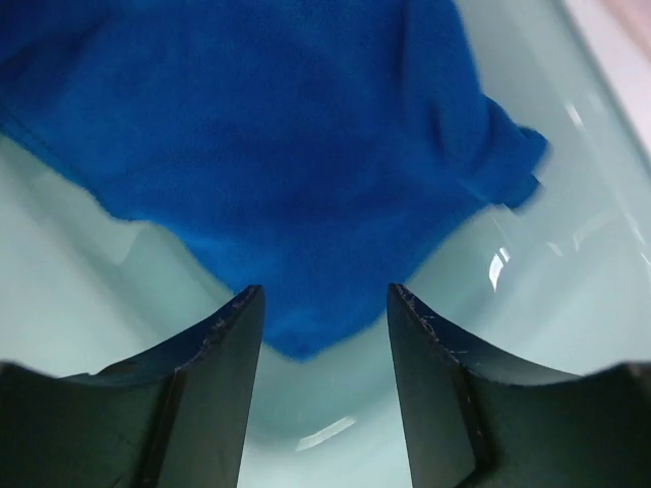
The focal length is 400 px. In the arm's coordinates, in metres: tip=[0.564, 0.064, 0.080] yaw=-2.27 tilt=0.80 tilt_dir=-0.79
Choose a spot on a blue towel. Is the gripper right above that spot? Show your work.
Blue towel: at (285, 153)
Where the gripper would land: (313, 270)
Gap right in the picture ≈ -0.013 m
Gap up in the picture ≈ 0.057 m
Picture right, in the arm's axes = (cos(yaw), sin(yaw)) = (cos(-2.27), sin(-2.27)) = (-0.644, -0.765)
Picture up, in the arm's axes = (-sin(yaw), cos(yaw)) = (0.765, -0.644)
Move = gap right × picture right + gap up × picture up = -0.013 × (-0.644, -0.765) + 0.057 × (0.765, -0.644) = (0.052, -0.027) m
Goal = tip + move = (0.564, 0.064) + (0.052, -0.027) = (0.616, 0.037) m
Length of the move = √(0.052² + (-0.027)²) = 0.059 m
Lined up (within 0.02 m)? 0.059 ≥ 0.02, so no
